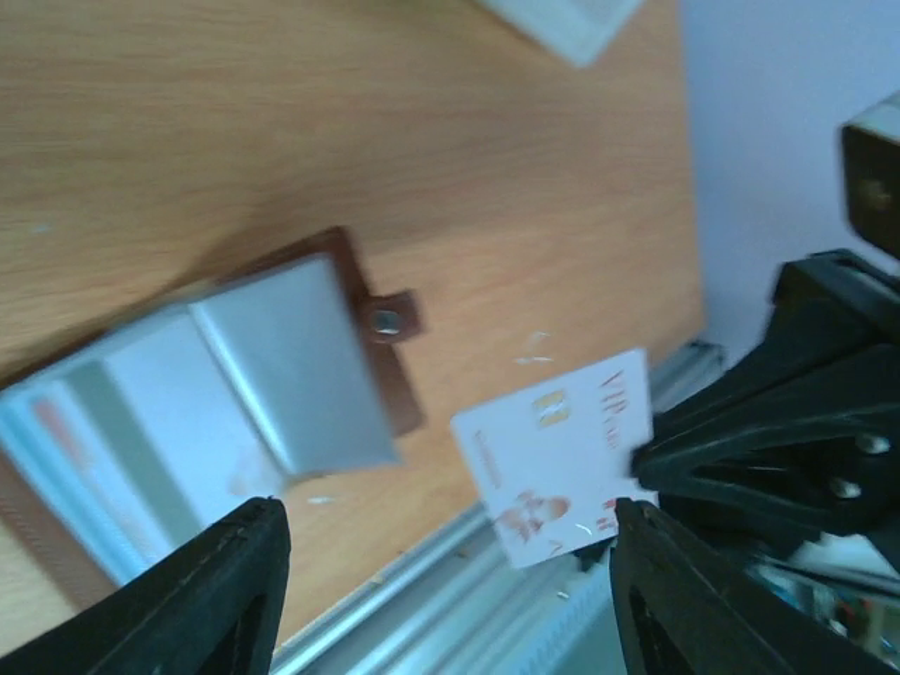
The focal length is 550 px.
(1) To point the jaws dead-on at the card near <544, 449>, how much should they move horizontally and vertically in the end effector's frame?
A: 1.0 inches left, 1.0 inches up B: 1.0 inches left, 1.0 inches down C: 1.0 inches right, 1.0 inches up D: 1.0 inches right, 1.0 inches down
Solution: D
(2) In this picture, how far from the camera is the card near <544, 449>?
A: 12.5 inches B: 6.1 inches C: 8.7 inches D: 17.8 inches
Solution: B
